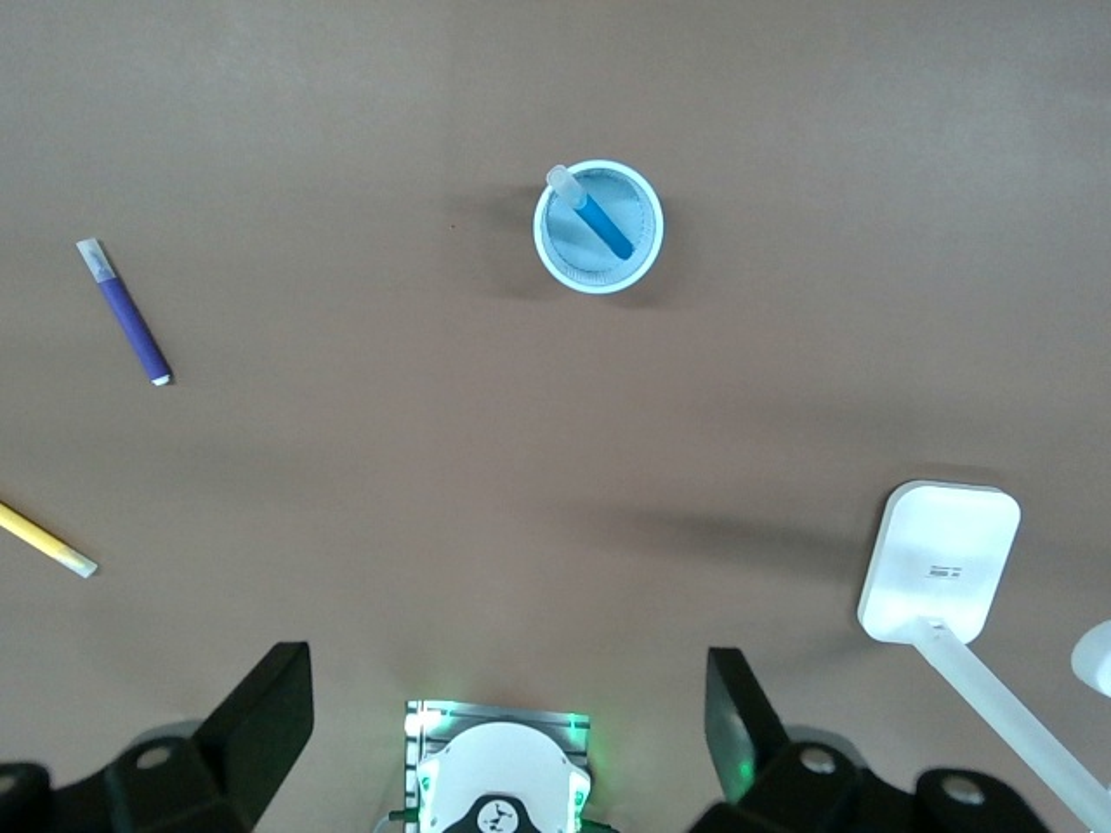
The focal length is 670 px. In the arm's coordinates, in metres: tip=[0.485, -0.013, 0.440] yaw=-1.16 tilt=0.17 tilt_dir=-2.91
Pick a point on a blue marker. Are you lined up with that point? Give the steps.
Blue marker: pixel (561, 181)
Going straight down, the gripper lands at: (557, 345)
Gap right in the image ≈ 0.007 m
Gap up in the image ≈ 0.131 m
Image right, in the arm's axes = (cos(yaw), sin(yaw)) = (cos(-1.16), sin(-1.16)) = (0.399, -0.917)
Image up, in the arm's axes = (-sin(yaw), cos(yaw)) = (0.917, 0.399)
Move = gap right × image right + gap up × image up = 0.007 × (0.399, -0.917) + 0.131 × (0.917, 0.399) = (0.123, 0.046) m
Target = tip + move = (0.485, -0.013) + (0.123, 0.046) = (0.608, 0.033) m
Distance to move = √(0.123² + 0.046²) = 0.131 m
Lined up (within 0.02 m)? 0.131 ≥ 0.02, so no
